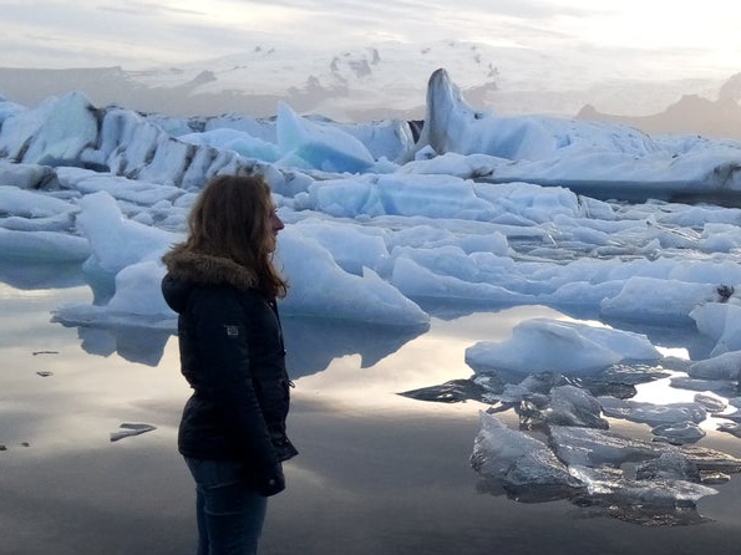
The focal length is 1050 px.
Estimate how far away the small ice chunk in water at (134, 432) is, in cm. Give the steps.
Edge pixels: (109, 439), (155, 426)
Actual span ≈ 22.1 cm
Span in the image = √((155 - 109)² + (439 - 426)²) = 48 px
Distance from the camera = focal length × actual span / span in the image = 1050 × 22.1 / 48 = 483.4 cm
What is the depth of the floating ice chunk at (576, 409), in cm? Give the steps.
Edge pixels: (543, 413), (607, 421)
Actual span ≈ 32.7 cm
Span in the image = √((607 - 543)² + (421 - 413)²) = 64 px
Distance from the camera = focal length × actual span / span in the image = 1050 × 32.7 / 64 = 536.5 cm
